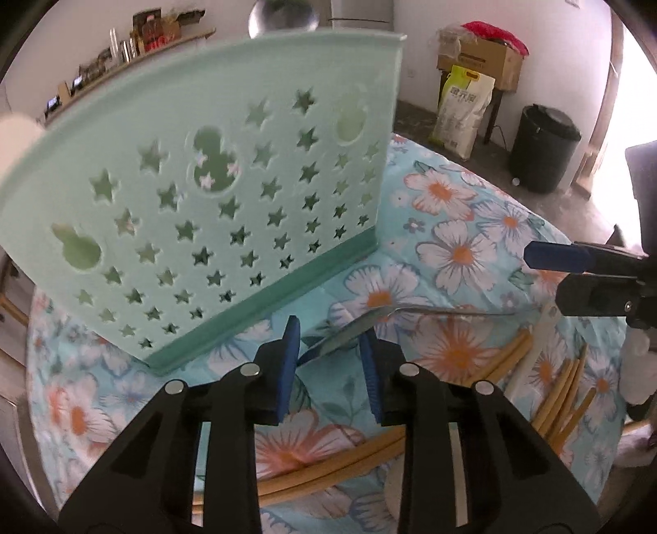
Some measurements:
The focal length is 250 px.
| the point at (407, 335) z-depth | 5 inches |
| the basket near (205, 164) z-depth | 3 inches |
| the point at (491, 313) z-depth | 5 inches |
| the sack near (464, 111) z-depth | 40 inches |
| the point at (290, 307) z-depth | 6 inches |
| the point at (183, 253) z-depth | 3 inches |
